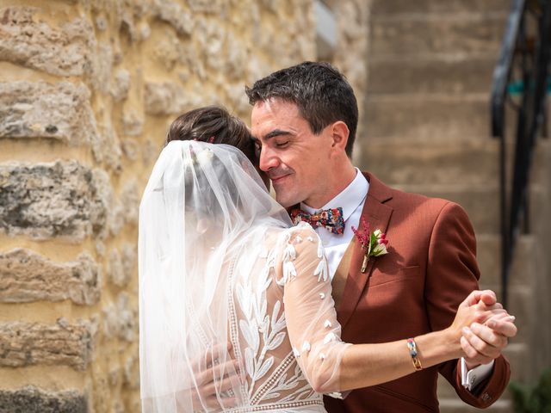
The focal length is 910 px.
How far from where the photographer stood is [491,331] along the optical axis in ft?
6.85

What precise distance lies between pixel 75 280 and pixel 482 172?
3.87 metres

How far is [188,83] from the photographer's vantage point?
4.25 metres

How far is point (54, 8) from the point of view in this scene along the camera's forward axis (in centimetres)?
313

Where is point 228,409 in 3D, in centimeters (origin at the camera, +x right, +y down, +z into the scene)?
(-13, 55, 246)

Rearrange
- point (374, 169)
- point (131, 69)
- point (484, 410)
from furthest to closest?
point (374, 169) → point (484, 410) → point (131, 69)

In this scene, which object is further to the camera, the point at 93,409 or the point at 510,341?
the point at 510,341

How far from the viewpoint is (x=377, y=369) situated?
2.21m

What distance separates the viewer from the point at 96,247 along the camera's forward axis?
3.29m

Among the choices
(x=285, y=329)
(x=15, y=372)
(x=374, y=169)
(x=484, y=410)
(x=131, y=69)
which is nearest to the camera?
(x=285, y=329)

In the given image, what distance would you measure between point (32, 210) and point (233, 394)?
3.49ft

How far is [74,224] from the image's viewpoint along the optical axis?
3107 mm

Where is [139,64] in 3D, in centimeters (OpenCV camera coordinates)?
(-57, -59, 383)

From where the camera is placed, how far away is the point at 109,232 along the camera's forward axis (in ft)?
11.3

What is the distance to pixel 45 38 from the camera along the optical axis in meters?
3.12

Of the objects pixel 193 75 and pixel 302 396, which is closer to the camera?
pixel 302 396

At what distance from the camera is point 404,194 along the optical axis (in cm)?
284

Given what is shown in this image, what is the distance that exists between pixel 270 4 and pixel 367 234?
298 cm

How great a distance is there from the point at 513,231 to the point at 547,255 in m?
0.88

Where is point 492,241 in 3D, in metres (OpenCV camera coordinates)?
(1.37, 0.22, 5.77)

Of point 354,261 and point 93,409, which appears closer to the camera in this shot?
point 354,261

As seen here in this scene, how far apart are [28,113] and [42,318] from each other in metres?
0.70

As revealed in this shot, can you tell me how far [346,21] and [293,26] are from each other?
4.44 ft
